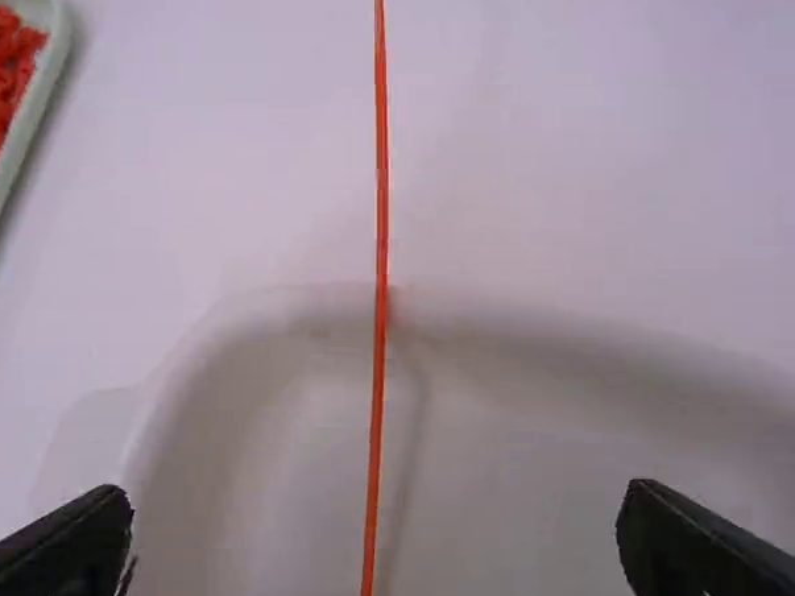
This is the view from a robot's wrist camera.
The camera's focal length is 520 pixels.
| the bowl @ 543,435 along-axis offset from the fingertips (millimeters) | 54 |
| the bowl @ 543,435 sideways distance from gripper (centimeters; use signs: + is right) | 5 |
